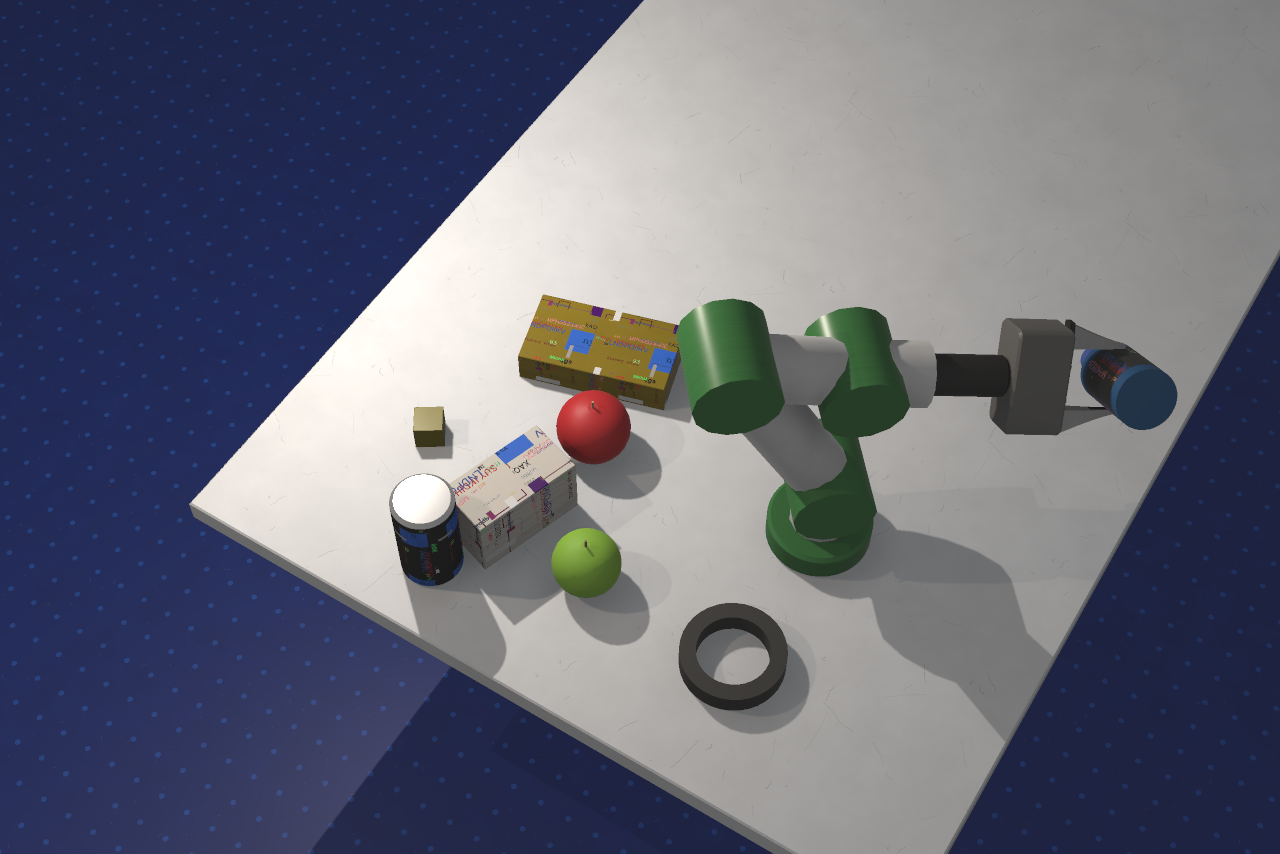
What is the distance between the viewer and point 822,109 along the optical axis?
2.319 meters

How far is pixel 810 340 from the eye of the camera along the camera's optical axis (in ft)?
5.629

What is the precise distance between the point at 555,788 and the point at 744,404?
1010mm

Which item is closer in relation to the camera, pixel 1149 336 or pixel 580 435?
pixel 580 435

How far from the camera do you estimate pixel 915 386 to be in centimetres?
173.9

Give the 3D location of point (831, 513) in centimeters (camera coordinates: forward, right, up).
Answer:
(184.6, 19.1, -8.6)

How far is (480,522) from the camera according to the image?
1.880 meters

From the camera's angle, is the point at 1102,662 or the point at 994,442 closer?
the point at 994,442

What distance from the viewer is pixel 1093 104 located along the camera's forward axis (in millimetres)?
2325

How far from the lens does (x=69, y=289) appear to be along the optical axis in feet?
9.858

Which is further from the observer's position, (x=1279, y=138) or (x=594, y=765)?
(x=594, y=765)

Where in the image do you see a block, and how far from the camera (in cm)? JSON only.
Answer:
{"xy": [429, 426], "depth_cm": 200.4}

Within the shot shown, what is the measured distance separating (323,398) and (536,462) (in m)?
0.293

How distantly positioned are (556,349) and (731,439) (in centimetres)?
21.9

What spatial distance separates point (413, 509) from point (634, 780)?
32.27 inches

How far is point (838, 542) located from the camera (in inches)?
75.50

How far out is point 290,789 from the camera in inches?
98.83

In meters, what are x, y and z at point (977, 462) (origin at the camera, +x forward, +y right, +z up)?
(2.017, 0.369, -0.039)
